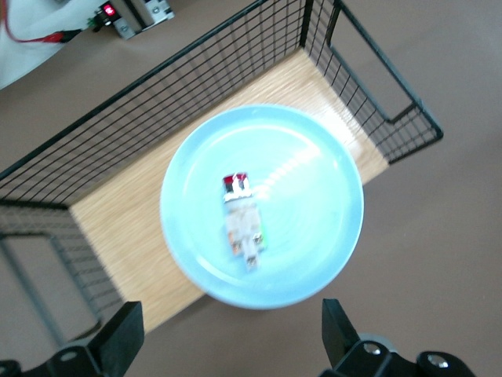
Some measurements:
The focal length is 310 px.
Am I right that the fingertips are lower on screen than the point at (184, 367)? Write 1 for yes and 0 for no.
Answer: 0
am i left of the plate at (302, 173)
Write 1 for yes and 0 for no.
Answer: 1
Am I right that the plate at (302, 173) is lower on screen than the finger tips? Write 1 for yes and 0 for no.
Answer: 0
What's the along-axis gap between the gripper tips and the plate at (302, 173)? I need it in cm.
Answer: 13.6
